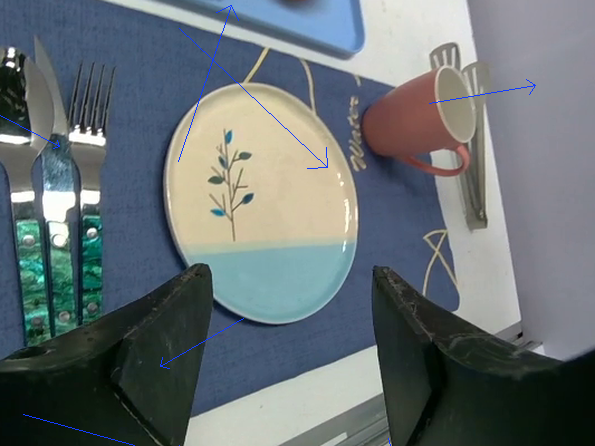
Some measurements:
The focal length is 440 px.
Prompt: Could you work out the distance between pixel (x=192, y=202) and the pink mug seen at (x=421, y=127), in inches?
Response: 9.7 in

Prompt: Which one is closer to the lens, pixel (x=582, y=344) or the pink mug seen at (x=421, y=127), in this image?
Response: The pink mug seen at (x=421, y=127)

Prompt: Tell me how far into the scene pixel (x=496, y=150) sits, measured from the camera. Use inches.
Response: 31.8 in

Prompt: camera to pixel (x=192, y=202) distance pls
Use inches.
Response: 13.0 in

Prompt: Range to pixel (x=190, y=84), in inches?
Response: 13.8 in

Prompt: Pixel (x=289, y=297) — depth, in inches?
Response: 15.1 in

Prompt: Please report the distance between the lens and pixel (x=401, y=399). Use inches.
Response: 3.9 in

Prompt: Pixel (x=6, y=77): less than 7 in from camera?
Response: Nope

